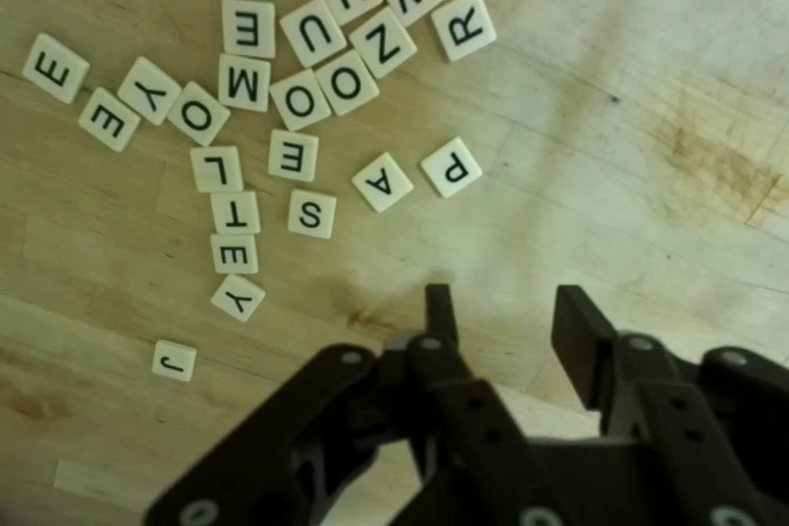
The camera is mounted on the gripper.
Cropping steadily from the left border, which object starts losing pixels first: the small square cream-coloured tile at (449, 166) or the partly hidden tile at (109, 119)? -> the partly hidden tile
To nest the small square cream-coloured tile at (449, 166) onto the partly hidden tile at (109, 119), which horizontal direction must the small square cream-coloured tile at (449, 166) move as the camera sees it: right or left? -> left
